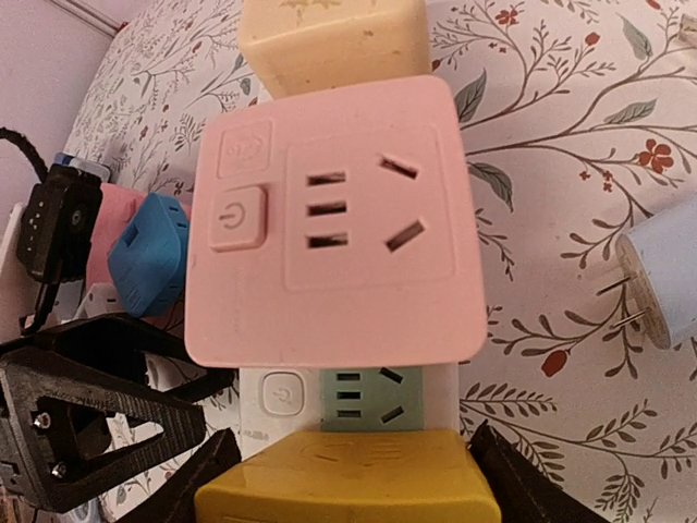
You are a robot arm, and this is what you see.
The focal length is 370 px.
(1) Judging by the image, which way, down or up, should the yellow cube near 306,46 go to reach the small white charger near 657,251?
Solution: Down
(2) To reach the yellow cube near 306,46, which way would the small white charger need to slide across the image, right or left?
Solution: Left
(3) Would a 20 mm advance of the gripper push its fingertips past the spot where they're even with the yellow cube near 306,46? Return a boolean.
Solution: False
